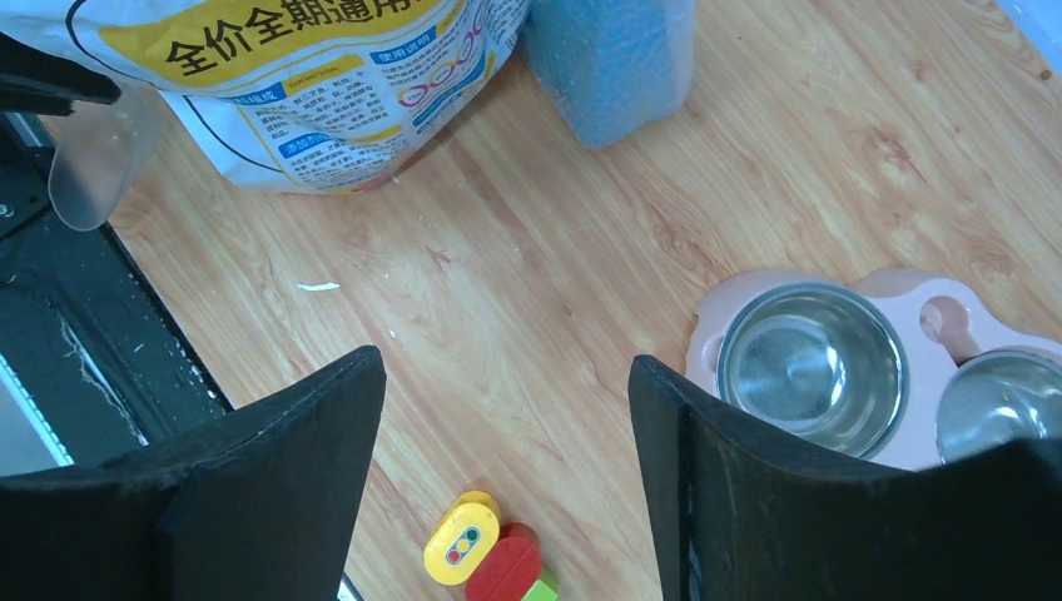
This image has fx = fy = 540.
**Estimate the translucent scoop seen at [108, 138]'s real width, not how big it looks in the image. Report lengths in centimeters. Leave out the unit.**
7.7

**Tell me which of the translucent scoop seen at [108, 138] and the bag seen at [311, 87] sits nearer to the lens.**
bag

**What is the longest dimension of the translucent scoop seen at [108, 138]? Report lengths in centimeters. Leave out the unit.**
11.9

